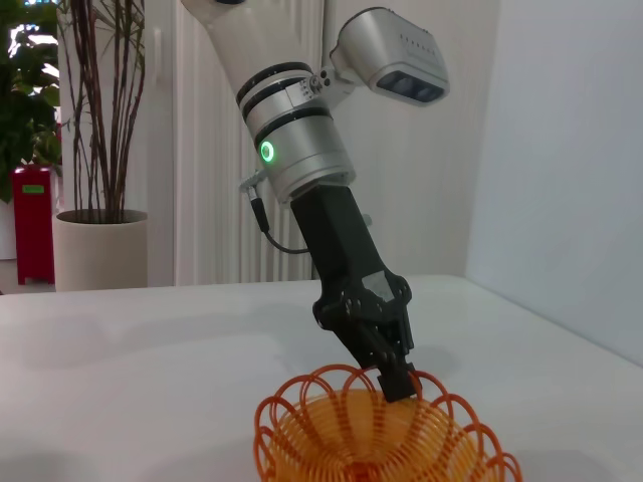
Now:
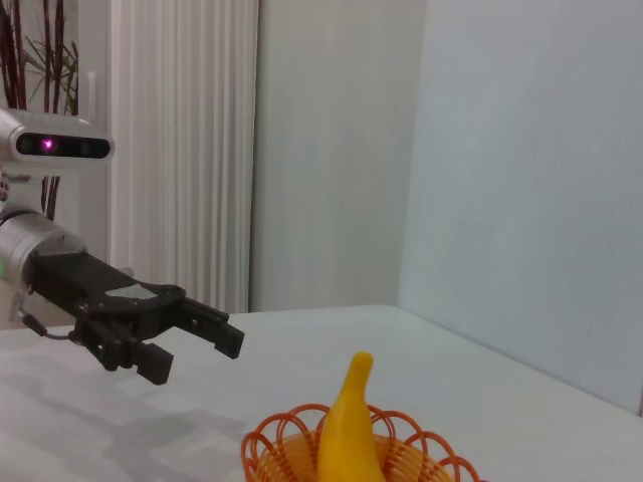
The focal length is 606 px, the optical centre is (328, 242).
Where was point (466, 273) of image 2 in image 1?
[542, 245]
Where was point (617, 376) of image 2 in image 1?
out of view
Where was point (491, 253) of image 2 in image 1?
[572, 224]
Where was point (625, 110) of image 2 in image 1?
out of view
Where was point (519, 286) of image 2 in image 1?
[603, 262]
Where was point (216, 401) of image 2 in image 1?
[263, 378]
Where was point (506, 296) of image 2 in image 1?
[587, 272]
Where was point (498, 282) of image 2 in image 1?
[579, 256]
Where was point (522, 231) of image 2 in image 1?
[610, 200]
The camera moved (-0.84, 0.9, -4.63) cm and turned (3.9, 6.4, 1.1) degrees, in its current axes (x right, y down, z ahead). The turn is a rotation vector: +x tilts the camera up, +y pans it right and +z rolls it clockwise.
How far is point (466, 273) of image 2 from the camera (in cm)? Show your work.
Match in image 1: (542, 245)
Lens distortion: small
With the camera's turn undone = (542, 245) rotated by (-3.9, -6.4, -1.1) degrees = (469, 282)
Parallax in y = 282 - 273 = 9 px, too small to triangulate
Estimated depth ≈ 77.5 cm
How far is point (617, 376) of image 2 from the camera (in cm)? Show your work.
Match in image 1: out of view, so can't triangulate
Estimated depth ≈ 60.2 cm
